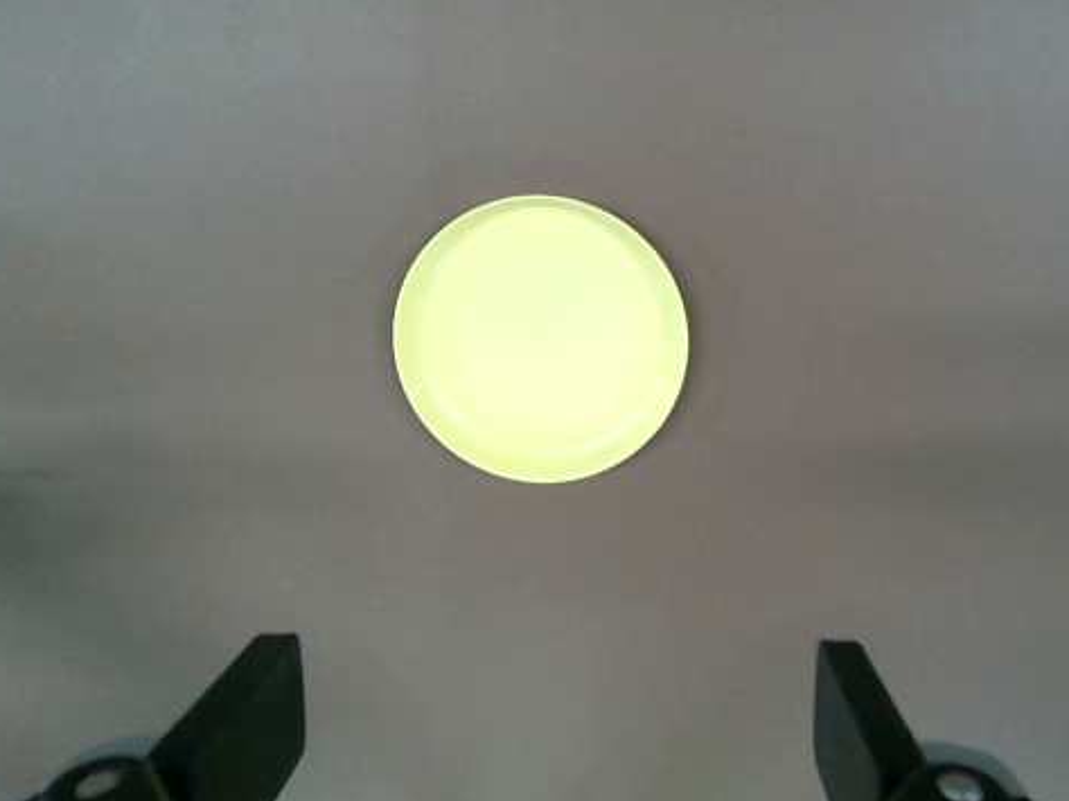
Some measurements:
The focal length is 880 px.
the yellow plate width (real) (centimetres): 18.6
